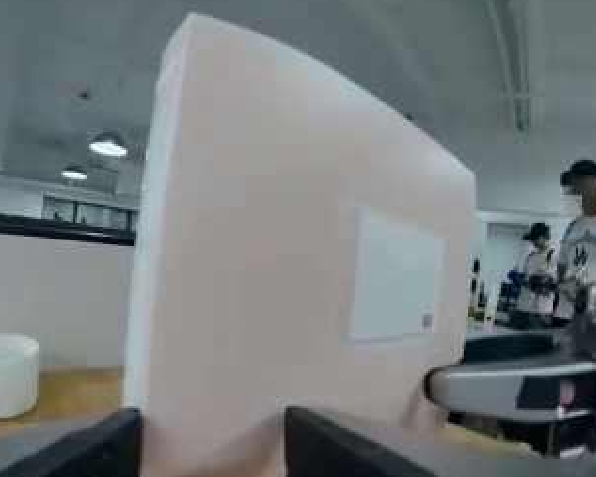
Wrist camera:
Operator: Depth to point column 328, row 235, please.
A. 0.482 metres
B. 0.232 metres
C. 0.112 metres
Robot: C
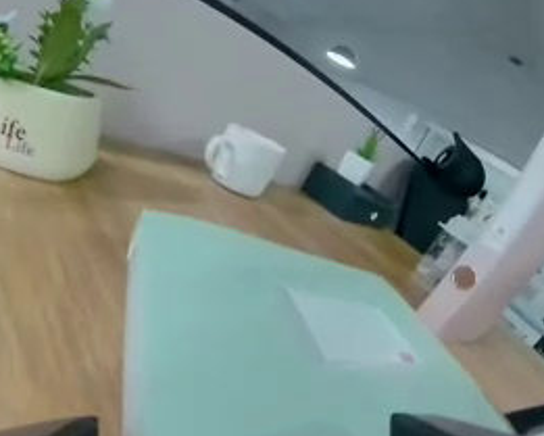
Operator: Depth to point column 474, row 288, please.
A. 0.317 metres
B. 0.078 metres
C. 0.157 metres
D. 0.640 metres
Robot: A
